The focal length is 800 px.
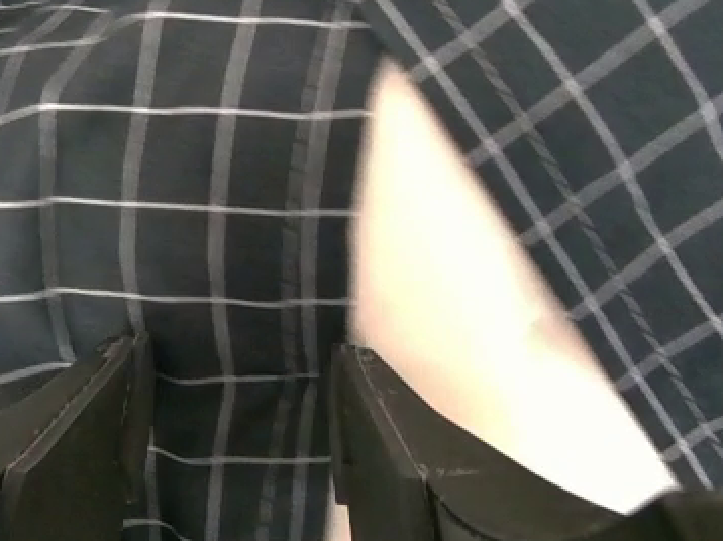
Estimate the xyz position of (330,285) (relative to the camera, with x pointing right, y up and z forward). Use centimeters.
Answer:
(-0.6, -0.3, 14.5)

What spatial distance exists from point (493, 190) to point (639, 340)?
0.128 feet

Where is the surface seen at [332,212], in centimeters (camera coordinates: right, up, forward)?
(-0.5, 1.0, 14.2)

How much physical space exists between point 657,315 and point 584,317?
0.013 meters

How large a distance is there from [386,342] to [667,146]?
59 millimetres

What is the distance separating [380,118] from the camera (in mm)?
139

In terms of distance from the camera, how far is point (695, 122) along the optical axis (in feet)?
0.462

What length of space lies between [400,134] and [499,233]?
0.97 inches

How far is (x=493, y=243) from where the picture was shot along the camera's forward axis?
0.144m

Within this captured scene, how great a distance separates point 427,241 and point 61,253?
0.067 metres

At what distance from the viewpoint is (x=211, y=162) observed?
0.138 meters

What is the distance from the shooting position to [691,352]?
15.1cm

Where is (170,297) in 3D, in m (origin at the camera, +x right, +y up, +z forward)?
(-0.035, -0.005, 0.141)

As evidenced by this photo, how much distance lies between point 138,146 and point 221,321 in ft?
0.115

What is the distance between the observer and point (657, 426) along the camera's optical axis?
154mm

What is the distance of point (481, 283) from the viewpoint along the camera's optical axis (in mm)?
146

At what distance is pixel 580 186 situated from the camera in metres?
0.143

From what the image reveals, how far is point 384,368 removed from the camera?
0.129 m
